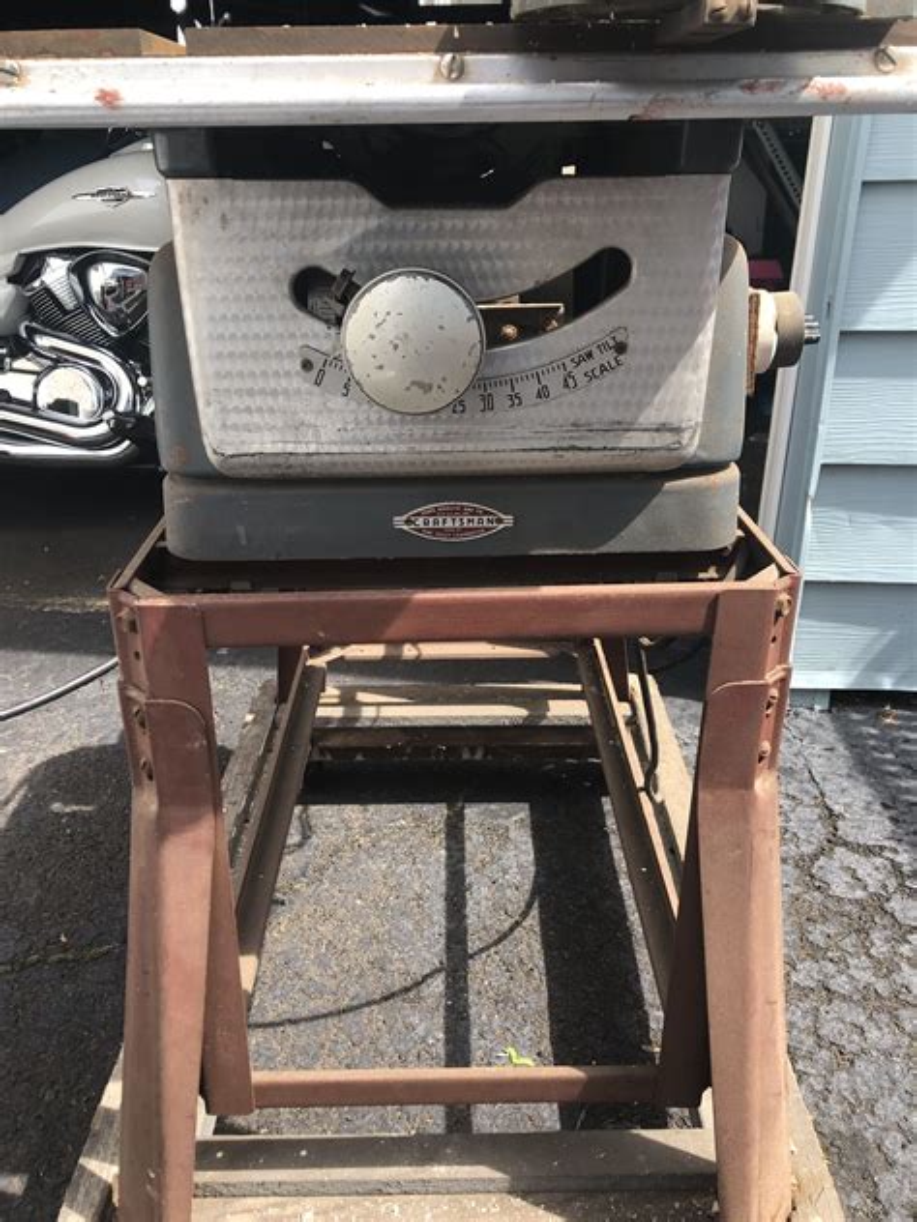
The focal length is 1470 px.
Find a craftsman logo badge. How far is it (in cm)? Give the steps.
Location: (453, 523)
Edges: (391, 523), (513, 521)
Size in pixels = √((513 − 391)² + (523 − 521)²) = 122 px
Physical size ≈ 8.5 cm
Depth = focal length × physical size ÷ size in pixels = 1470 × 8.5 ÷ 122 = 102.4 cm
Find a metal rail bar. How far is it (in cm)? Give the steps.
Location: (457, 1085)
Edges: (256, 1089), (654, 1081)
Size in pixels = √((654 − 256)² + (1089 − 1081)²) = 398 px
Physical size ≈ 32.7 cm
Depth = focal length × physical size ÷ size in pixels = 1470 × 32.7 ÷ 398 = 120.8 cm
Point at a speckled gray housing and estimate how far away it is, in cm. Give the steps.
Location: (486, 263)
Edges: (188, 325), (710, 321)
Size in pixels = √((710 − 188)² + (325 − 321)²) = 522 px
Physical size ≈ 34.1 cm
Depth = focal length × physical size ÷ size in pixels = 1470 × 34.1 ÷ 522 = 96.0 cm
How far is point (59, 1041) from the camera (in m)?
1.50
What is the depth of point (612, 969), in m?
1.58
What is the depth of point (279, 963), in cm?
160.5
